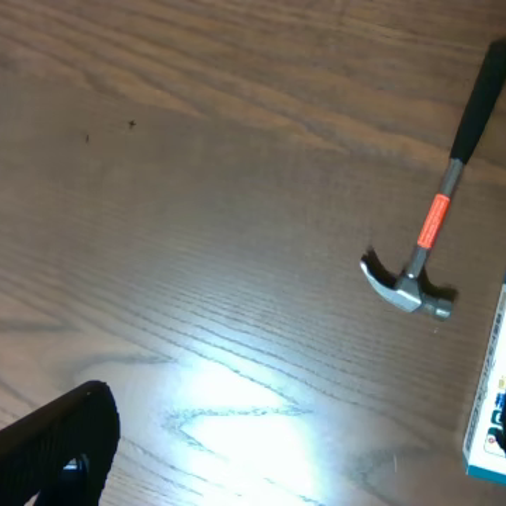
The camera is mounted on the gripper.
| lateral correction for the hammer @ <406, 288> | Right. |
| the hammer @ <406, 288> approach depth from the fingertips | 190 mm. |
